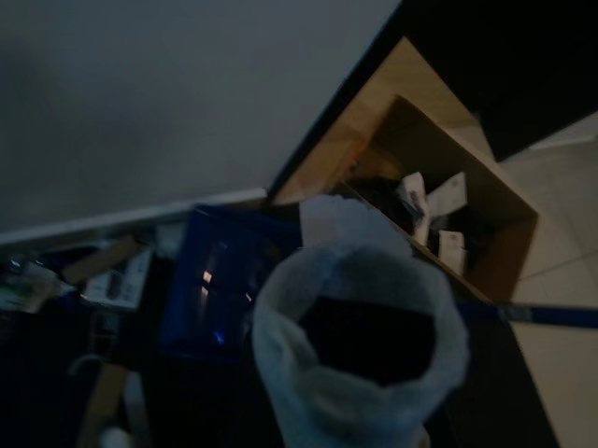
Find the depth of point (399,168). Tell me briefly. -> 90 cm, roughly.
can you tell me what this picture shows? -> a dim, blurry view of a pale, cloth-like tube with a dark opening in front of a shiny blue object, a brown box holding some items with white labels, and assorted clutter on the left.
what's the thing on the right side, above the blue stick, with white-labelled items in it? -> an open brown box
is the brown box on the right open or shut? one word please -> open
